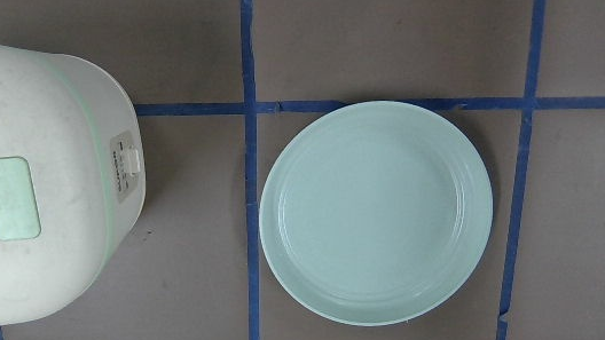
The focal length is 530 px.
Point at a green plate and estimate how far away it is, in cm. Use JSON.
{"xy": [376, 200], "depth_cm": 46.7}
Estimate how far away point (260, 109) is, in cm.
45.2
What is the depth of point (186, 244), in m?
0.484
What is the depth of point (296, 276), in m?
0.475
